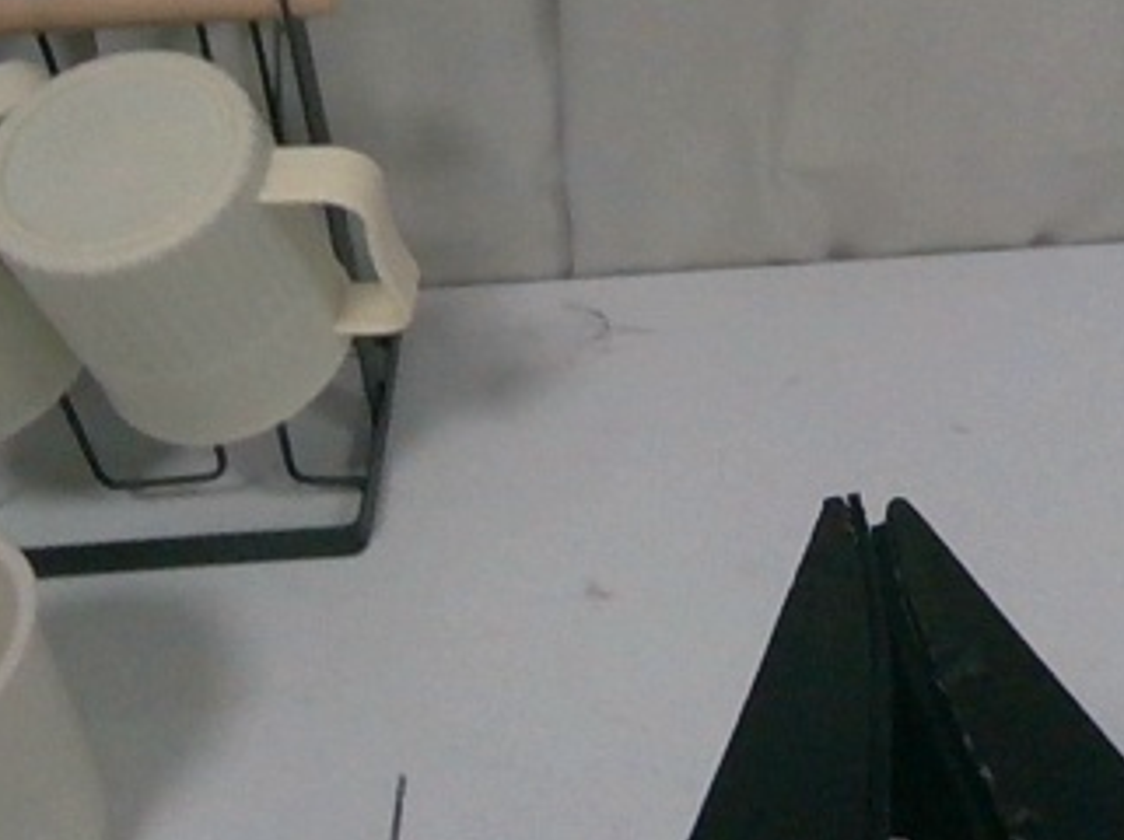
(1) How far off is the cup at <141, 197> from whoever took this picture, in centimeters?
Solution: 36.3 cm.
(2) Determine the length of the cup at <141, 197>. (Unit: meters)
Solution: 0.120 m.
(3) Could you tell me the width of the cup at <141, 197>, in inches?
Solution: 3.3 in.
